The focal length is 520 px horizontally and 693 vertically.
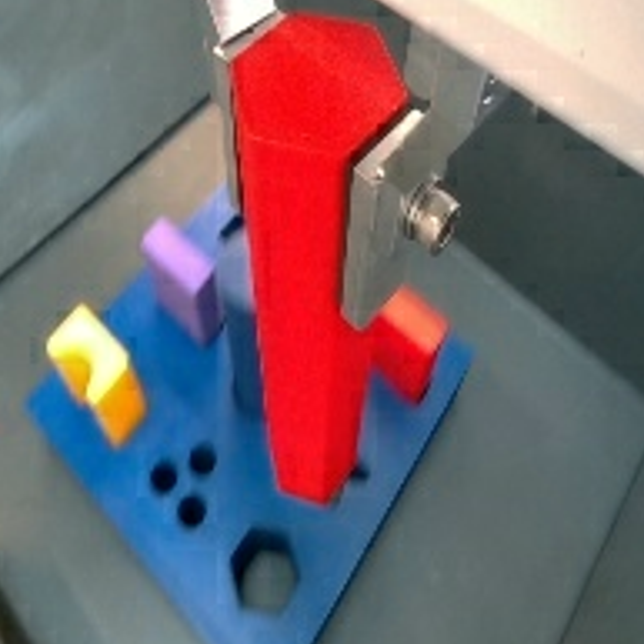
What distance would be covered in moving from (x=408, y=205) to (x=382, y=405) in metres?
0.26

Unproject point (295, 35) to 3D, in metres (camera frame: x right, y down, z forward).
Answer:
(-0.007, -0.054, 0.130)

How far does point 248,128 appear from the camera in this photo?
0.368ft

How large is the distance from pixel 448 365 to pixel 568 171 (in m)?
0.14

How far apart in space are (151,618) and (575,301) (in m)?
0.37

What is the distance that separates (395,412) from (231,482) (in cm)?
11.7

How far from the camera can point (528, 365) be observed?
17.33 inches

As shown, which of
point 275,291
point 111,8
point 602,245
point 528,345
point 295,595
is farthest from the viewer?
point 111,8

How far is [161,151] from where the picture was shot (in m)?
0.52

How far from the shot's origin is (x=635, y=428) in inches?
16.61

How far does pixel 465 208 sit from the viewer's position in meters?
0.47

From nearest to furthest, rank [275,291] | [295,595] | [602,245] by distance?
[275,291] → [295,595] → [602,245]

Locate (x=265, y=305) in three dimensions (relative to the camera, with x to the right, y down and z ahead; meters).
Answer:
(-0.016, -0.003, 0.142)

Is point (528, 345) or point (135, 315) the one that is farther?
point (528, 345)

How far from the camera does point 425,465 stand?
39.9 centimetres

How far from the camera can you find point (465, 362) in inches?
15.01

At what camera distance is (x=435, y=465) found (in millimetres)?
400

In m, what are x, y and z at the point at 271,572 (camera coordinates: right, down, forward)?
(-0.035, 0.130, 0.356)

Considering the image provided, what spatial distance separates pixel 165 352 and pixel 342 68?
0.926 feet

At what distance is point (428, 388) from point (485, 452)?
0.07 meters

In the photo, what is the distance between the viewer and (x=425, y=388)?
35.9cm

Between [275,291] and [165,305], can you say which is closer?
[275,291]
